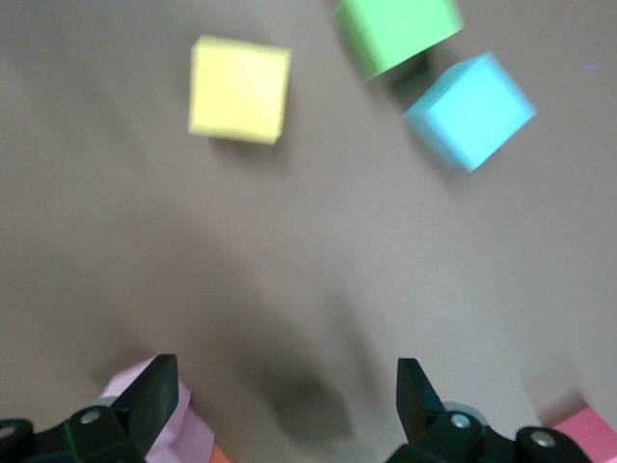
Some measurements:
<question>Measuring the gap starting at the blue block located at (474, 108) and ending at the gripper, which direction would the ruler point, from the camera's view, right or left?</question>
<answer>left</answer>
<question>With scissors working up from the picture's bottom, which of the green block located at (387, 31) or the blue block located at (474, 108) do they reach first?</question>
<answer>the blue block</answer>
